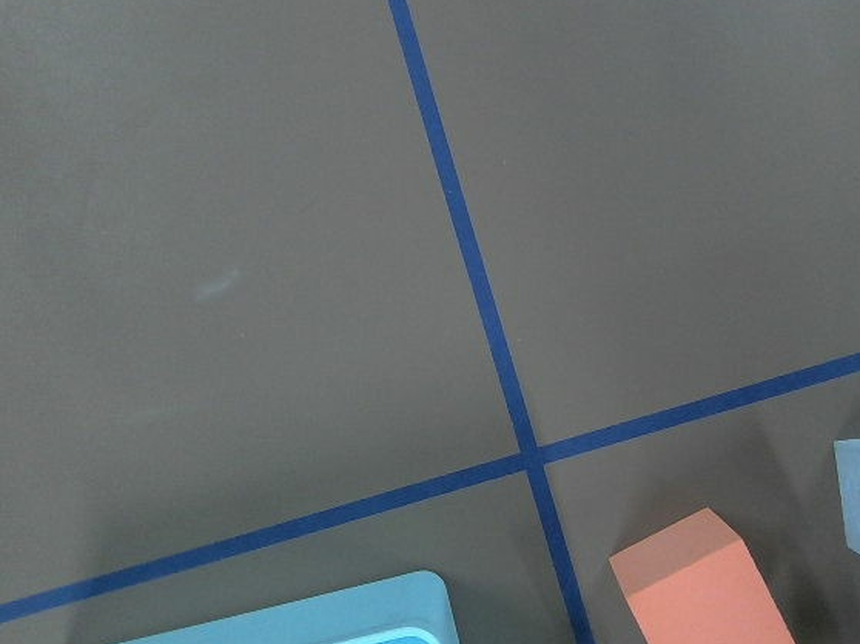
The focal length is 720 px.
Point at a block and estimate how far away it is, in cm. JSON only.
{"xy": [700, 601], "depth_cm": 33.0}
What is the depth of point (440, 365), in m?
0.393
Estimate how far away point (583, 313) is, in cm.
39.4
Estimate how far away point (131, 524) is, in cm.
39.1
